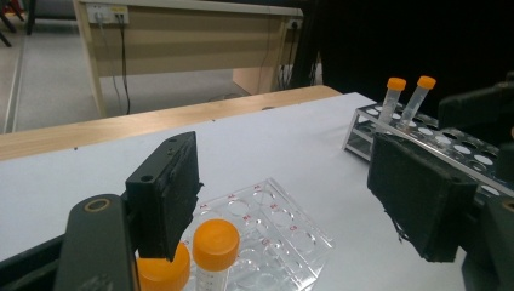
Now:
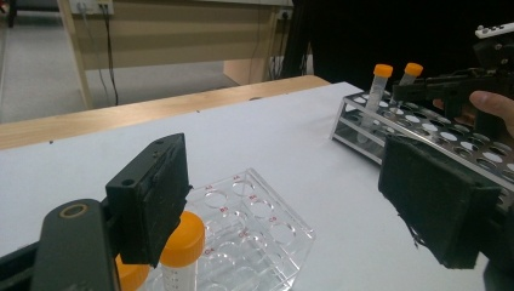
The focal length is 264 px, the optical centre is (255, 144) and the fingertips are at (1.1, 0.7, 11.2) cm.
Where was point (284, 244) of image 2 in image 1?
[304, 252]
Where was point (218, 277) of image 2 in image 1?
[242, 281]
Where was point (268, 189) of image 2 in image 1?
[288, 199]
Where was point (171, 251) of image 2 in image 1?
[210, 255]
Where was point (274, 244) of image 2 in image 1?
[295, 252]
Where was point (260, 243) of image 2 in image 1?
[281, 250]
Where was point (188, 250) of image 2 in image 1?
[226, 255]
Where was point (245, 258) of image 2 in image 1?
[268, 265]
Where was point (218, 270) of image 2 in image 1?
[241, 275]
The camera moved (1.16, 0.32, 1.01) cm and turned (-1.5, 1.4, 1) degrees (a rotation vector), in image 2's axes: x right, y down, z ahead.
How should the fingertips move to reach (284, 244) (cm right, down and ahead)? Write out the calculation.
Match in image 1: (304, 252)
Lens distortion: small
Without the rotation = (304, 252) rotated by (1.5, -1.4, -1) degrees = (299, 243)
Parallax in x = 299 - 284 = 15 px
Pixels from centre = 299 - 255 = 44 px
Depth = (focal length * move right - pixels from centre * move ahead) / parallax = (264 * 1.16 - 44 * 1.01) / 15 = (306.24 - 44.44) / 15 = 261.8 / 15 = 17.5 cm
Right of the camera = (x - centre x) * depth / focal length = (284 - 255) * 17.5 / 264 = 1.9 cm
Down from the camera = (y - centre y) * depth / focal length = (244 - 144) * 17.5 / 264 = 6.6 cm
From the fingertips = (right, down, depth) - fingertips = (1.9, 6.6, 17.5) - (1.1, 0.7, 11.2) = (0.8, 5.9, 6.3) cm
Is that point where the fingertips would close? no
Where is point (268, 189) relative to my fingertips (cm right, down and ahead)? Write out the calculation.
Match in image 1: (288, 199)
Lens distortion: small
Without the rotation = (288, 199) rotated by (1.5, -1.4, -1) degrees = (282, 191)
Parallax in x = 282 - 268 = 14 px
Pixels from centre = 282 - 255 = 27 px
Depth = (focal length * move right - pixels from centre * move ahead) / parallax = (264 * 1.16 - 27 * 1.01) / 14 = (306.24 - 27.27) / 14 = 278.97 / 14 = 19.9 cm
Right of the camera = (x - centre x) * depth / focal length = (268 - 255) * 19.9 / 264 = 1.0 cm
Down from the camera = (y - centre y) * depth / focal length = (189 - 144) * 19.9 / 264 = 3.4 cm
From the fingertips = (right, down, depth) - fingertips = (1.0, 3.4, 19.9) - (1.1, 0.7, 11.2) = (-0.1, 2.7, 8.7) cm
Is that point where the fingertips would close? no
